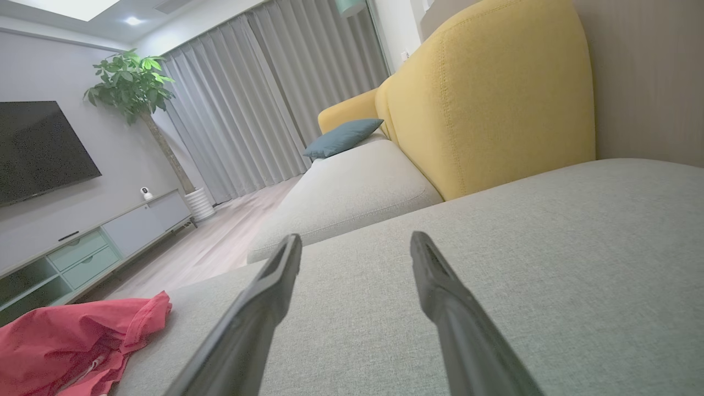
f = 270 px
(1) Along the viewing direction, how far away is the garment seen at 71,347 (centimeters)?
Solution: ~34.0 cm.
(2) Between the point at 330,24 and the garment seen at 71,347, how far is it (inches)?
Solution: ~151.8 in.
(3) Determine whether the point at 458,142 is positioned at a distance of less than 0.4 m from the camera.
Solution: No.
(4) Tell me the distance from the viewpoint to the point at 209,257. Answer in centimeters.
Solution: ~193.7 cm.
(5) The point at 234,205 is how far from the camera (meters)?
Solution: ~3.522 m.
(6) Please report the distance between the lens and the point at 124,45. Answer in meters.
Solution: ~3.182 m.
